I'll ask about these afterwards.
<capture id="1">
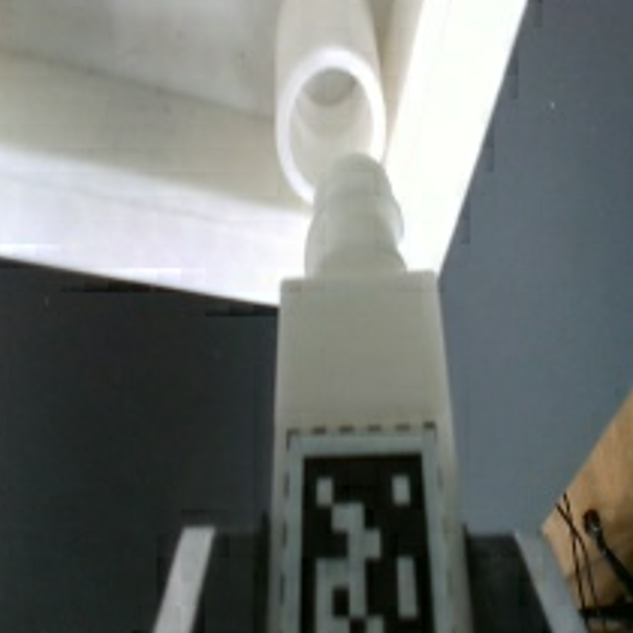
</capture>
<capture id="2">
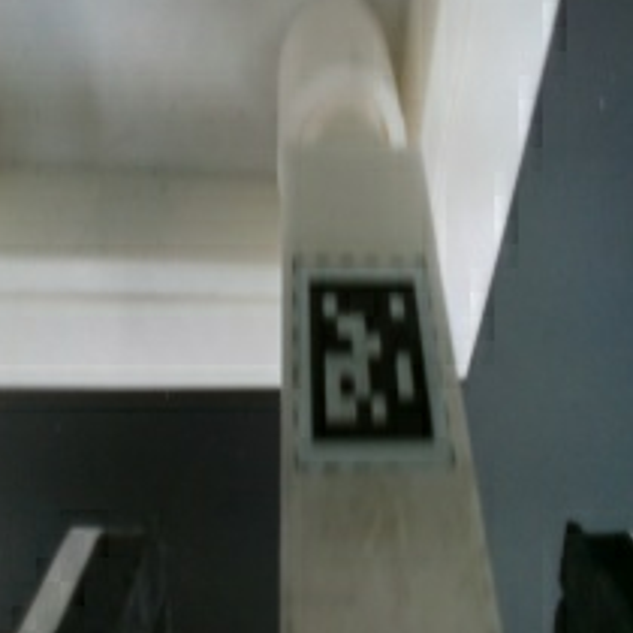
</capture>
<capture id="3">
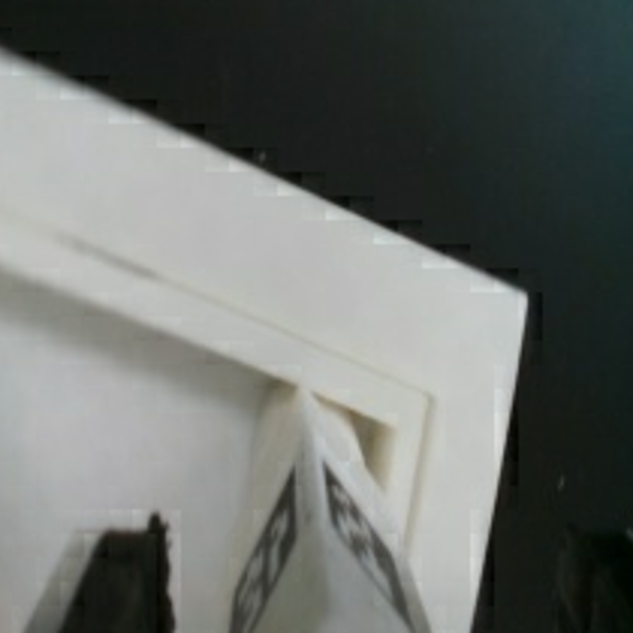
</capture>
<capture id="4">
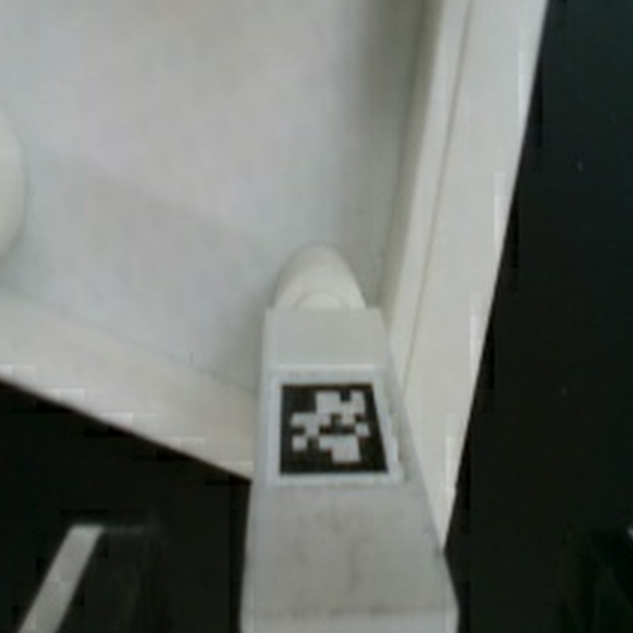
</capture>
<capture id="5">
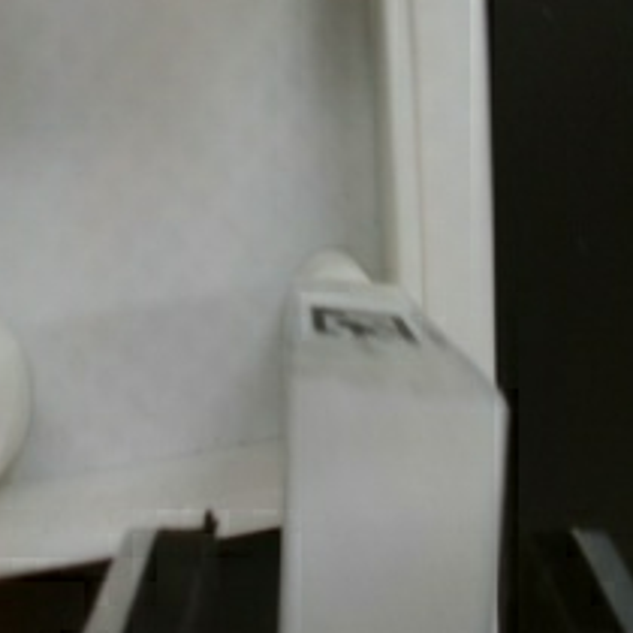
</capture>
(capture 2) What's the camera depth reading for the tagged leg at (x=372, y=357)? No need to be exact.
83mm.
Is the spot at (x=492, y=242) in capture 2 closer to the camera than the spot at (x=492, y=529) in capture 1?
Yes.
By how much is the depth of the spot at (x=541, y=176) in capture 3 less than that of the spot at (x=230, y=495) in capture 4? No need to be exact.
26mm.
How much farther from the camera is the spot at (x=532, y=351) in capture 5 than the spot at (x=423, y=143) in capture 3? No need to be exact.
26mm.
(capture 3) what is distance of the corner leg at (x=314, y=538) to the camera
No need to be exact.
75mm.
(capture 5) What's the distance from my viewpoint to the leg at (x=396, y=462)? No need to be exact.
72mm.
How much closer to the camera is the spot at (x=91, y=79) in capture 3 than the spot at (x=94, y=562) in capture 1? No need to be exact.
174mm.
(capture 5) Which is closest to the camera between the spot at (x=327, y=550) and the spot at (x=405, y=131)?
The spot at (x=327, y=550).
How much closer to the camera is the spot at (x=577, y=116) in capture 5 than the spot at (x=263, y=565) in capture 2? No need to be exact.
78mm.
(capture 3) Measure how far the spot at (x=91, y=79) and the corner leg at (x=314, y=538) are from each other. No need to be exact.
106mm.
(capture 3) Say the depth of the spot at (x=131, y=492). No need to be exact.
146mm.
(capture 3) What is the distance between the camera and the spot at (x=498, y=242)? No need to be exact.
152mm.
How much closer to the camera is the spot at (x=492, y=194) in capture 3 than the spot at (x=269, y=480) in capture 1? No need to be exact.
131mm.
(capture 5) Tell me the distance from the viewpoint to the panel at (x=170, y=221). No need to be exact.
155mm.
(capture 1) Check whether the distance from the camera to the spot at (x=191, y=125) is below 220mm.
Yes.
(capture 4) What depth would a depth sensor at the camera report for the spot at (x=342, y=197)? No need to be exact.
159mm.
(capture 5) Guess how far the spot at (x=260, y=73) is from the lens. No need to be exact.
152mm.
